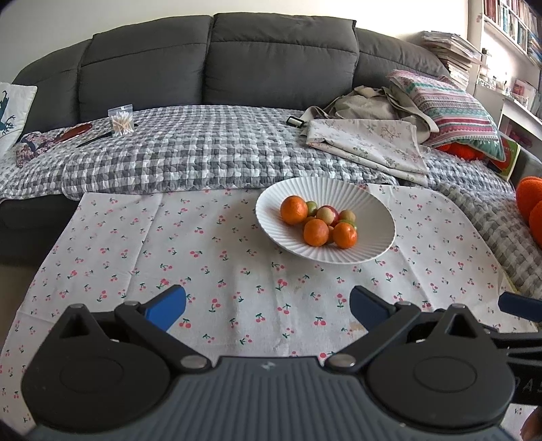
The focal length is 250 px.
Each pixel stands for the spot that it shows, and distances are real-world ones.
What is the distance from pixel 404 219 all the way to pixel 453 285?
165 mm

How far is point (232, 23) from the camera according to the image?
0.763 metres

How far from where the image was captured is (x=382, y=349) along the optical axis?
0.205 ft

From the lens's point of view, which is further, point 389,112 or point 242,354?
point 389,112

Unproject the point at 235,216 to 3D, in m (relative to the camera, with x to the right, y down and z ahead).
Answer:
(-0.052, -0.018, 0.413)

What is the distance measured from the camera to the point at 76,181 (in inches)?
16.73

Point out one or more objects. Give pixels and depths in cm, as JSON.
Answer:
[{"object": "cherry-print cloth", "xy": [203, 258], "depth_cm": 34.3}, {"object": "cotton-swab box", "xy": [121, 121], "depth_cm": 54.6}, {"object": "striped pillow", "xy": [451, 102], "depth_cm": 56.5}, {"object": "checked quilt", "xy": [190, 153], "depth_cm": 47.3}, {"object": "grey sofa", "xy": [217, 58], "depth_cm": 79.3}, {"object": "white ribbed bowl", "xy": [369, 217], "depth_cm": 38.9}]

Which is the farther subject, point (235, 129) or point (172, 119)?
point (172, 119)

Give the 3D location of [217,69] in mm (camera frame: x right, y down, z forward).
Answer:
(-187, -597, 805)

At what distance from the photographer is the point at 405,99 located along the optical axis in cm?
65.6

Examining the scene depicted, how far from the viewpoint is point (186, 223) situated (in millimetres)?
396

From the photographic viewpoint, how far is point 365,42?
800 mm

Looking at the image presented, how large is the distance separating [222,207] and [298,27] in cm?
83.2

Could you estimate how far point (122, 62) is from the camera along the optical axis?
0.734m

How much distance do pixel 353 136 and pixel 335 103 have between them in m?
0.289

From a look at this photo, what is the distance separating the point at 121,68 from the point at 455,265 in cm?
121.8

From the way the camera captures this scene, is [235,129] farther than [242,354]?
Yes

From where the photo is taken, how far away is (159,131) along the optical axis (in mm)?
549
